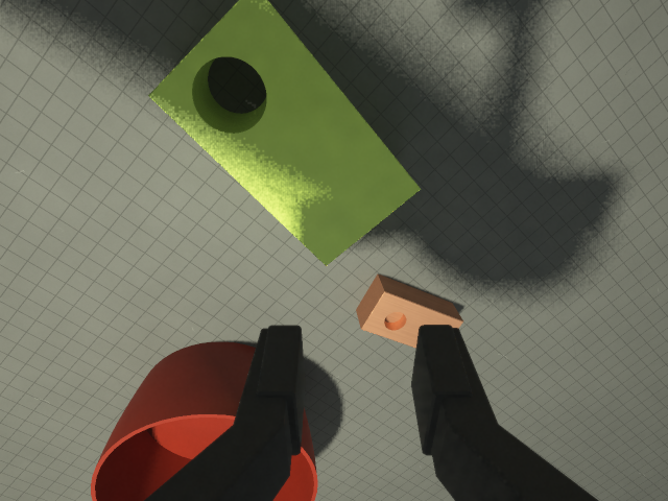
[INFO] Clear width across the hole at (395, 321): 1.5cm
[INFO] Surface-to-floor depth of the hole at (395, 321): 0.9cm
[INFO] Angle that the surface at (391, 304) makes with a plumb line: 90 degrees
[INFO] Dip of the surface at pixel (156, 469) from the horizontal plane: 81 degrees
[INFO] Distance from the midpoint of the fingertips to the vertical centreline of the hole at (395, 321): 11.4cm
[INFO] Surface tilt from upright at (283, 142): 90 degrees
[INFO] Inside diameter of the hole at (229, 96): 3.3cm
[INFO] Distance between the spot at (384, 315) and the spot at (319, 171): 12.1cm
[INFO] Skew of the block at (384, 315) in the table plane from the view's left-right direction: 27 degrees
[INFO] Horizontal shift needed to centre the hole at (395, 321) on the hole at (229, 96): 17.6cm
